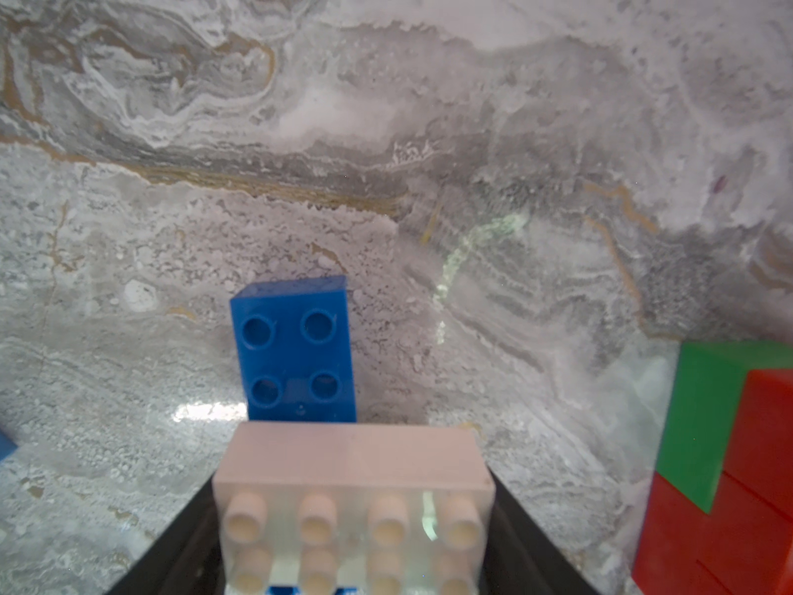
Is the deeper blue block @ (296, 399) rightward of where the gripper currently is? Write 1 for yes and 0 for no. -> 0
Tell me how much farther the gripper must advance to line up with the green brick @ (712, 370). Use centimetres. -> approximately 2.2cm
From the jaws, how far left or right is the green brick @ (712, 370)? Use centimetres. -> right 11.4cm
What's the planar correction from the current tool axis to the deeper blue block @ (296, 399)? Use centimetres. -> left 1.5cm, then up 2.2cm
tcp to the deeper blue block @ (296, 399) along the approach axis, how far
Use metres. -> approximately 0.007m
